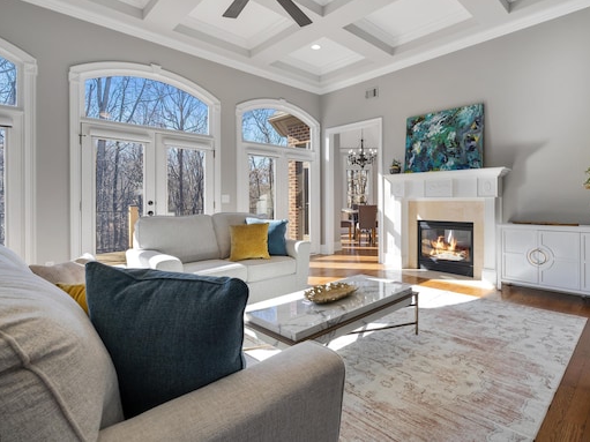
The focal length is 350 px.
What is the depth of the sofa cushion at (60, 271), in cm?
142.6
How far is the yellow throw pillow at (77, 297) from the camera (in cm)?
105.8
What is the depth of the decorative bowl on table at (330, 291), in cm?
232.2
